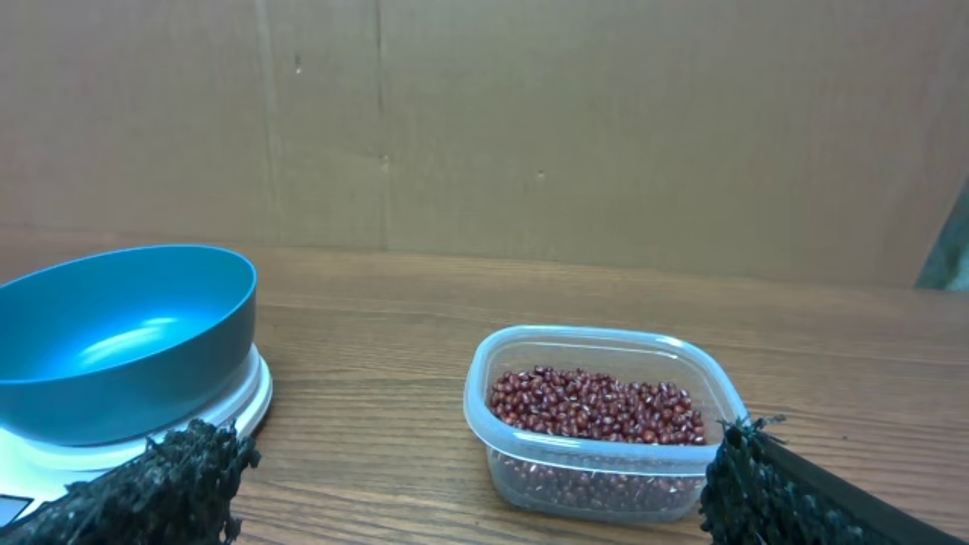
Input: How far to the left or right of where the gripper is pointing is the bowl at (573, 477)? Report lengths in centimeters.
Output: right by 4.9
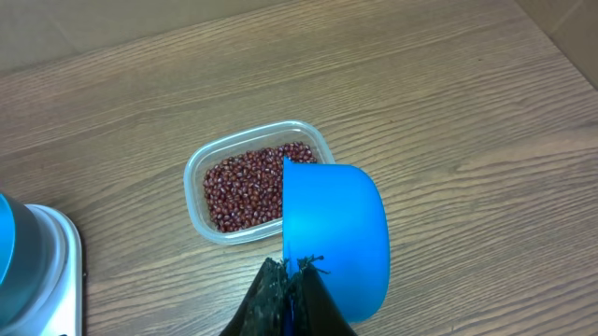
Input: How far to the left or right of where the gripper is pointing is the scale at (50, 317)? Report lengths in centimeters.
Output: left by 25.9
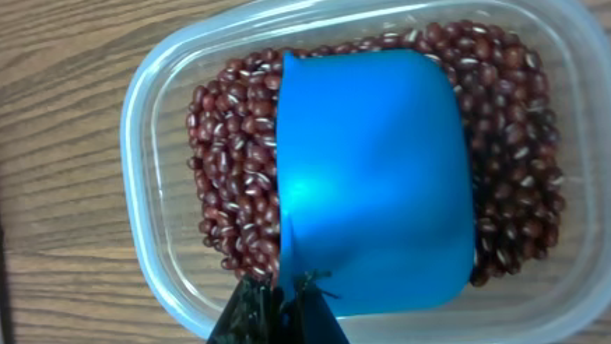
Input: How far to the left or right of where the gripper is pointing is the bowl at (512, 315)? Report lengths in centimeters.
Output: right by 6.8
